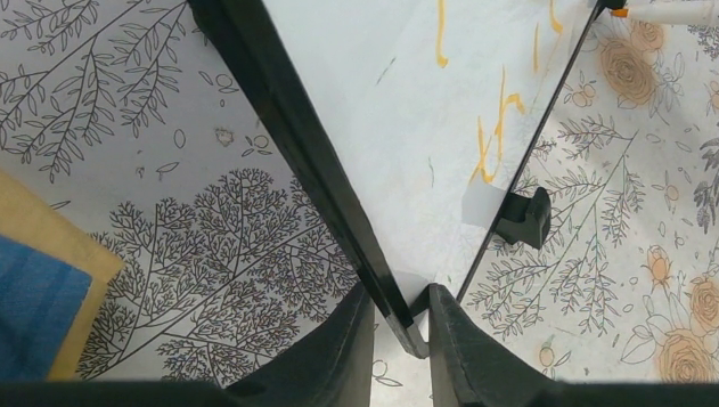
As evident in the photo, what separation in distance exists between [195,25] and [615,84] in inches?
8.78

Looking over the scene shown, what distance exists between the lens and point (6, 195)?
0.523 feet

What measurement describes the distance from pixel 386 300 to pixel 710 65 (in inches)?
12.52

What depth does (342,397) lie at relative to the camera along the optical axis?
0.083 m

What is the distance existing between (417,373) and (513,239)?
7.2 centimetres

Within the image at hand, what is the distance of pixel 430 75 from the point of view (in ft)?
0.312

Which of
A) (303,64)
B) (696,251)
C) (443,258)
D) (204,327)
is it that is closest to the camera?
(303,64)

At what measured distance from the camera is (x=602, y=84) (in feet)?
0.882

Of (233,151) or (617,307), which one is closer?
(233,151)

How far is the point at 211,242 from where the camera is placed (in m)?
0.183

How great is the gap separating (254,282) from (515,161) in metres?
0.111

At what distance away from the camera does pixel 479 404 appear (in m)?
0.058

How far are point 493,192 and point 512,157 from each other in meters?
0.020

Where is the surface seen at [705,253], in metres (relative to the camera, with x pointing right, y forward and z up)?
(0.197, 0.257, -0.028)

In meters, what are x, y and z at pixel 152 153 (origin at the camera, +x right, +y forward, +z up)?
(-0.074, 0.186, 0.018)

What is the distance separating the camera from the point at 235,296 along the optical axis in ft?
0.588

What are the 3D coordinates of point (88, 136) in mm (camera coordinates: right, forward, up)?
(-94, 182, 23)

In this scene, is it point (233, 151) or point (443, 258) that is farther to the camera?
point (233, 151)

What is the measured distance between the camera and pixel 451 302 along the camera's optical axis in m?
0.121

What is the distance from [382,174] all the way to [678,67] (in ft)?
0.972

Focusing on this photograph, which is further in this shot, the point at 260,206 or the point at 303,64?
the point at 260,206

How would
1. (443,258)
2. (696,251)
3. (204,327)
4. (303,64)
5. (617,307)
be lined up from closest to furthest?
(303,64), (443,258), (204,327), (617,307), (696,251)

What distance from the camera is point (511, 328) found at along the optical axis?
0.682 ft
